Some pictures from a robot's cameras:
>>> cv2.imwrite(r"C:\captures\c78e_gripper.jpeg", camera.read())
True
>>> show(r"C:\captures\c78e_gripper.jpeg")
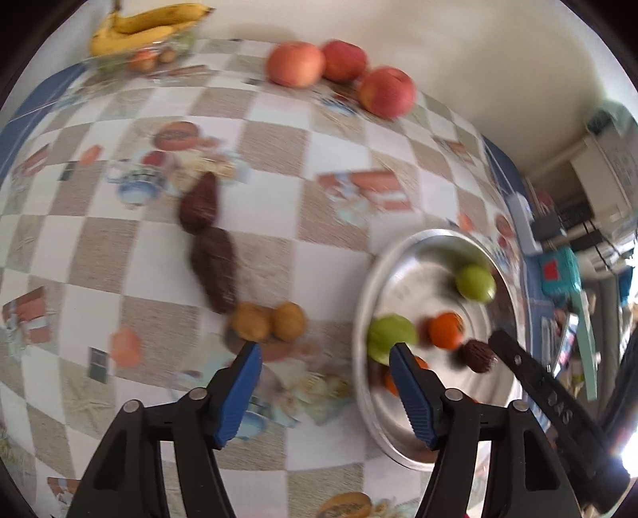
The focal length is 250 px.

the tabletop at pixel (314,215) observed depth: 20 cm.
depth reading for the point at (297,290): 18 cm.
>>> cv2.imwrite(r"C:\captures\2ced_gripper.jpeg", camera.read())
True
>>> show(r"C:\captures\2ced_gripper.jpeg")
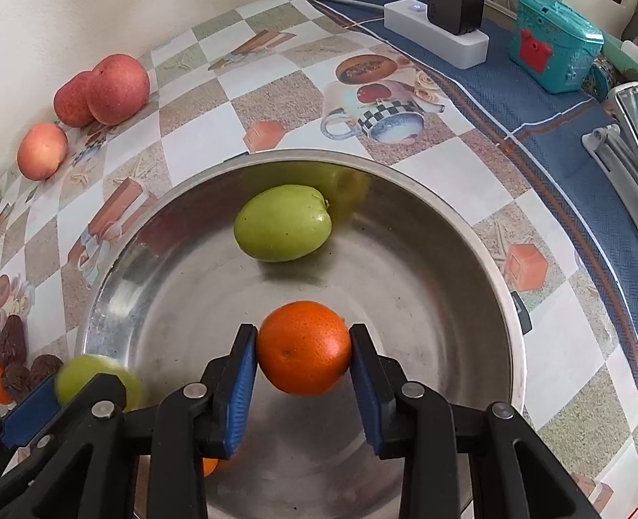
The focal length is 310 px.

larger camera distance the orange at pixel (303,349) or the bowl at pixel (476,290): The bowl.
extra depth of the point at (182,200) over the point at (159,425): 10 cm.
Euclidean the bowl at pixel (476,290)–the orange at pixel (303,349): 8 cm.
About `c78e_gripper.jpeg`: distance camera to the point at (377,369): 19 cm.
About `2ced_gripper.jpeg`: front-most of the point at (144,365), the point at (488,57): The point at (144,365).
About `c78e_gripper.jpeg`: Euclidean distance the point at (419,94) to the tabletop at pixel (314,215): 36 cm.
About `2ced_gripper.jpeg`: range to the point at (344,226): 17 cm.
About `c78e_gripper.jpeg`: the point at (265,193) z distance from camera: 19 cm.
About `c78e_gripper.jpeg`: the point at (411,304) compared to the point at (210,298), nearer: The point at (210,298).
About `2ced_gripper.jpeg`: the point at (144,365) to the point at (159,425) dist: 12 cm.
